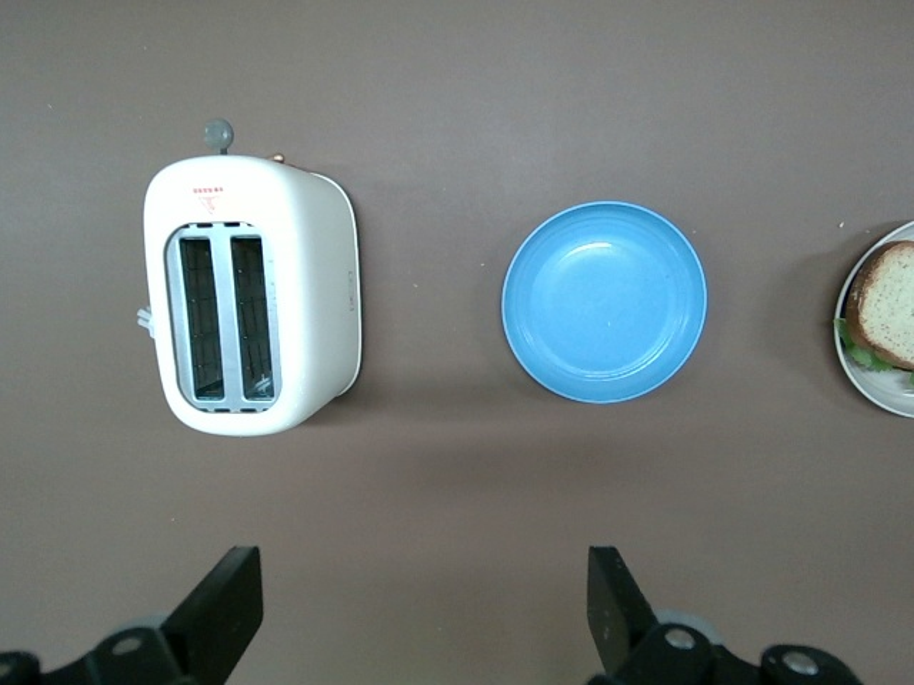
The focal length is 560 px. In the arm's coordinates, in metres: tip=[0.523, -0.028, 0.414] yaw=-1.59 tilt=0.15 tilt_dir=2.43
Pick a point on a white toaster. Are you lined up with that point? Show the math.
White toaster: at (252, 243)
Going straight down, the gripper lands at: (490, 326)
Gap right in the picture ≈ -0.184 m
Gap up in the picture ≈ 0.090 m
Picture right, in the arm's axes = (cos(yaw), sin(yaw)) = (cos(-1.59), sin(-1.59)) = (-0.019, -1.000)
Picture up, in the arm's axes = (-sin(yaw), cos(yaw)) = (1.000, -0.019)
Move = gap right × picture right + gap up × picture up = -0.184 × (-0.019, -1.000) + 0.090 × (1.000, -0.019) = (0.093, 0.182) m
New position = tip + move = (0.523, -0.028) + (0.093, 0.182) = (0.616, 0.154) m
Distance to move = √(0.093² + 0.182²) = 0.204 m
Lined up (within 0.02 m)? 0.204 ≥ 0.02, so no
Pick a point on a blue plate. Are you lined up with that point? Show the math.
Blue plate: at (604, 298)
Going straight down, the gripper lands at: (490, 326)
Gap right in the picture ≈ 0.115 m
Gap up in the picture ≈ 0.028 m
Picture right, in the arm's axes = (cos(yaw), sin(yaw)) = (cos(-1.59), sin(-1.59)) = (-0.019, -1.000)
Picture up, in the arm's axes = (-sin(yaw), cos(yaw)) = (1.000, -0.019)
Move = gap right × picture right + gap up × picture up = 0.115 × (-0.019, -1.000) + 0.028 × (1.000, -0.019) = (0.026, -0.116) m
New position = tip + move = (0.523, -0.028) + (0.026, -0.116) = (0.549, -0.144) m
Distance to move = √(0.026² + (-0.116)²) = 0.119 m
Lined up (within 0.02 m)? 0.119 ≥ 0.02, so no
